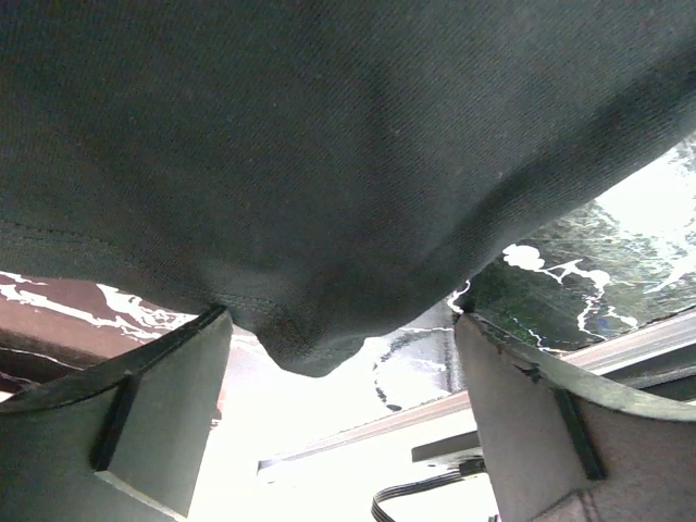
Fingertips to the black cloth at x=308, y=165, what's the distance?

The fingertips are 0.070 m from the black cloth at x=308, y=165.

